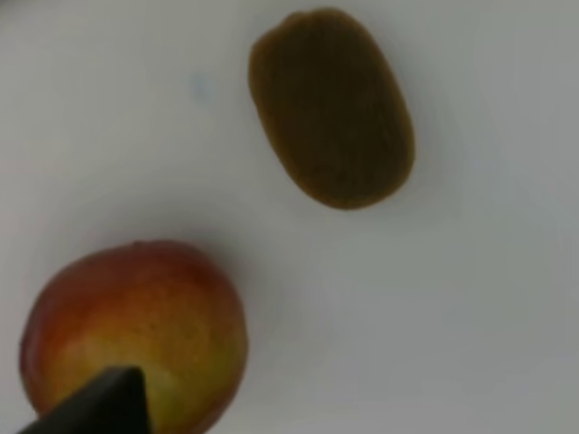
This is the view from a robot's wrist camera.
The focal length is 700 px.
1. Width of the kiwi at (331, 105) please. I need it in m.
About 0.056 metres, judging by the image.
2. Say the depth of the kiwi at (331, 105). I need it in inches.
It's about 10.2 inches away.
